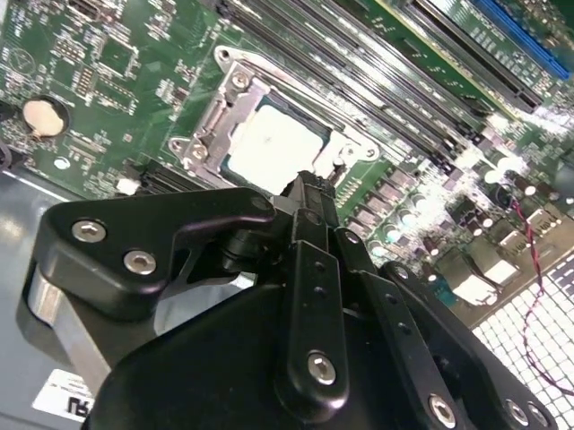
[request] What's the z-distance of the surface at x=256, y=372 from the camera?
[reply] Estimated at 6.4 centimeters.
[request] Given 9 centimeters, is the surface at x=310, y=19 nearer the camera than that? (Y/N)
[reply] N
[request] Guess how far the surface at x=89, y=315 is from the lens.
[reply] I'd say 6.6 centimeters.
[request] Next: depth of the surface at x=487, y=201 minus depth of the surface at x=59, y=320.
[reply] Just about 14.9 centimeters.
[request] Estimate the real-world distance between the surface at x=310, y=19 and the surface at x=196, y=212.
[reply] Somewhere around 12.3 centimeters.
